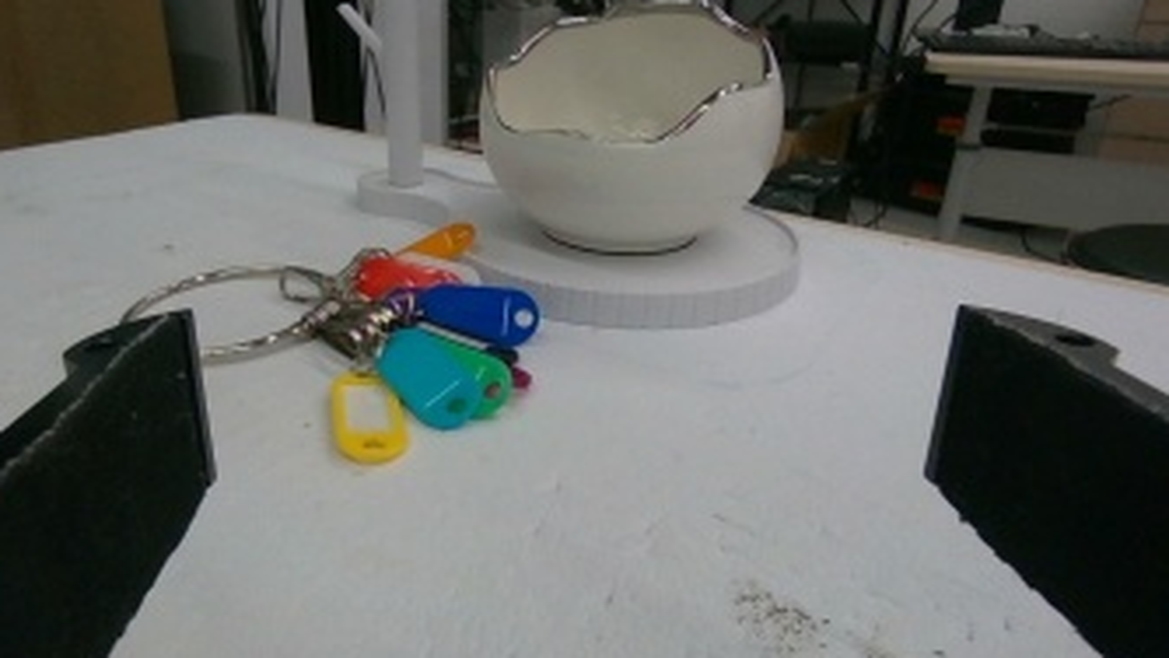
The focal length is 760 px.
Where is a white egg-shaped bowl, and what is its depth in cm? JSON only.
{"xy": [631, 106], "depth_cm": 37.6}
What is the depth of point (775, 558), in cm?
18.8
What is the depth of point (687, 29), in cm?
35.1
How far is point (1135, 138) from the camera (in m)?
1.848
